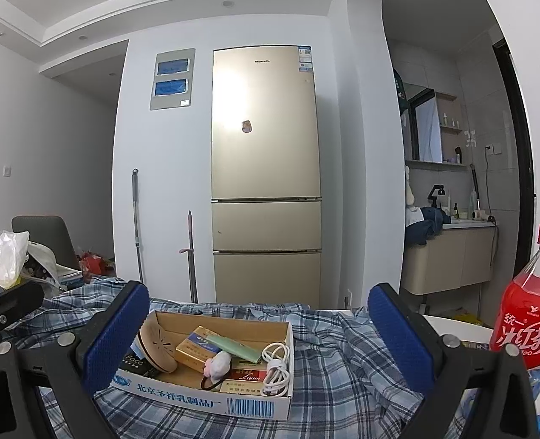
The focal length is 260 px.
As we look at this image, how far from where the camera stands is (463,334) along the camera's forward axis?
0.344 meters

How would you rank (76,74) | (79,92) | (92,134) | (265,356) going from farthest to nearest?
(92,134) > (79,92) > (76,74) > (265,356)

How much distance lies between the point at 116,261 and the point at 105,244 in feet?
5.874

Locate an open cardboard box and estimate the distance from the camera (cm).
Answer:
(214, 396), 22.1 cm

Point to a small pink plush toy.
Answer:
(217, 364)

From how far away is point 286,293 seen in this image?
4.121 feet

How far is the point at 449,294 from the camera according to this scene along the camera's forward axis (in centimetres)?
175.3

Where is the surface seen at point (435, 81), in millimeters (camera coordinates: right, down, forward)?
(1406, -1124, 1638)

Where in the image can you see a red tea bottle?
(531, 307)

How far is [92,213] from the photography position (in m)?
2.908

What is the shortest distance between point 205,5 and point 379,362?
7.420 ft

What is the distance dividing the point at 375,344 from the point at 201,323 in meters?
0.278

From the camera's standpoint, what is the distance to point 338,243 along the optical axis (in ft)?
5.841

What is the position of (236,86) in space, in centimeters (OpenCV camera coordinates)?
(-16.1, -66.6, 118.3)

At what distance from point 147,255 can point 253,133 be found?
1211 millimetres

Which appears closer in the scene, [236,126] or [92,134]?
[236,126]

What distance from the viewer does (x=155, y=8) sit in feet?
4.530

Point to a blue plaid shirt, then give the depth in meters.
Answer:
(342, 392), 0.265 meters

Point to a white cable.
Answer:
[277, 366]

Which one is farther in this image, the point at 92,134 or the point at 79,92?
the point at 92,134

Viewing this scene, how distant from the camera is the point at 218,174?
4.005ft

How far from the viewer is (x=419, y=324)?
78mm
